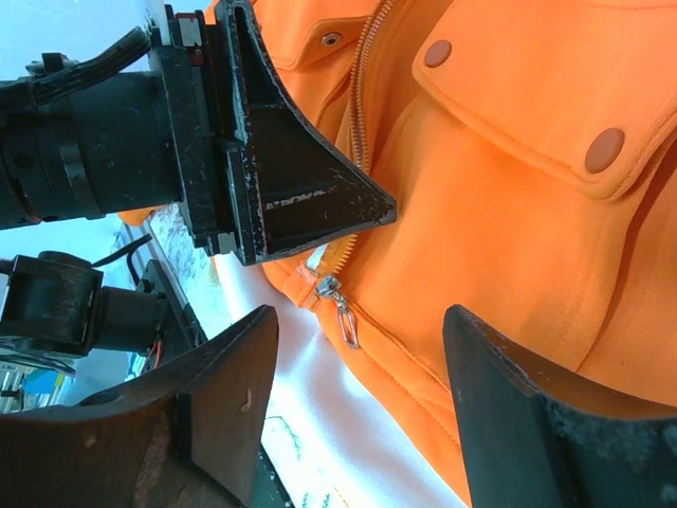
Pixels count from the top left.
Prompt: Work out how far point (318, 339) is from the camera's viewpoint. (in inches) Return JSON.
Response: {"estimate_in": 11.3}

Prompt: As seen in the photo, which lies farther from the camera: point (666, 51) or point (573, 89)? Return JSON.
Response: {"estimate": "point (573, 89)"}

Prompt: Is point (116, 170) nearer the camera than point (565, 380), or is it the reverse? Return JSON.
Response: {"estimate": "point (565, 380)"}

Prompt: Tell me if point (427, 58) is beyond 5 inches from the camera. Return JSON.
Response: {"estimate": true}

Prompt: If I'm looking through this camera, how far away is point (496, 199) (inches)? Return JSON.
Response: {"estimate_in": 7.7}

